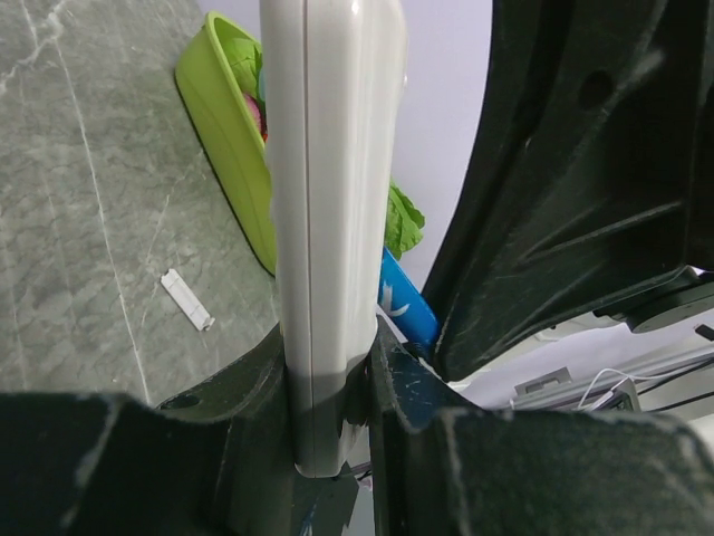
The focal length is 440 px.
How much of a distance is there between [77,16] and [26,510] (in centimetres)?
50.9

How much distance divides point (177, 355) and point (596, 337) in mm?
713

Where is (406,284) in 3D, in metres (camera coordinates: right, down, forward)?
(0.013, 0.003, 0.108)

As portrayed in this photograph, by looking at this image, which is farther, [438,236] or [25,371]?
[438,236]

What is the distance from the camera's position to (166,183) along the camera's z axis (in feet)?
1.397

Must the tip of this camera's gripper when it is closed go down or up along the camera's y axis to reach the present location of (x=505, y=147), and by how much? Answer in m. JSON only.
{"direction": "up", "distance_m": 0.049}

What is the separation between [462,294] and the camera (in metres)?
0.115

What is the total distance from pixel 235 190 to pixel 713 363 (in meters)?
0.761

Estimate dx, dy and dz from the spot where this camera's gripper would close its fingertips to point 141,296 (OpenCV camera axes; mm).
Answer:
(-160, 2, 187)

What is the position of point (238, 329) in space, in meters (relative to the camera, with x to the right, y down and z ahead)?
(-0.117, 0.059, 0.437)

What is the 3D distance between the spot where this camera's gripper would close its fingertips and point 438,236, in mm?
646

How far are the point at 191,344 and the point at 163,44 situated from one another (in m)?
0.397

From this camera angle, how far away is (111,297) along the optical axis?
30.9 cm

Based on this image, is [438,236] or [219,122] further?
[438,236]

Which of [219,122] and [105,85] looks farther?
[219,122]

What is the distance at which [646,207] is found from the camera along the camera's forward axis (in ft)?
0.378

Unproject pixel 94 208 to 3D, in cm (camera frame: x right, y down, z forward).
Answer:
(-19.8, -4.7, 32.8)

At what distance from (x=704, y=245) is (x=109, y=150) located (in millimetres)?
407

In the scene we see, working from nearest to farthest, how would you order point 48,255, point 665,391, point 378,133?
point 378,133 → point 48,255 → point 665,391

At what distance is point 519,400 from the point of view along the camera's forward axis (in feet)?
2.643

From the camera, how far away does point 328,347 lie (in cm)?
9.1

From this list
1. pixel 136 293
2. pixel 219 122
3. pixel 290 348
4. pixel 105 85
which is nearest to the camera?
pixel 290 348

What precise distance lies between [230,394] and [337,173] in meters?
0.045

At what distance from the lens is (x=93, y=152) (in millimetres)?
351

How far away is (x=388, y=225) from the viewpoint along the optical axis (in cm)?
64.0

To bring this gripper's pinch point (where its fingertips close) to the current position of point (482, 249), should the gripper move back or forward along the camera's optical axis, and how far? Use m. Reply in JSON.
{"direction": "back", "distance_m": 0.037}

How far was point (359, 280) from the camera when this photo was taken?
3.38 inches
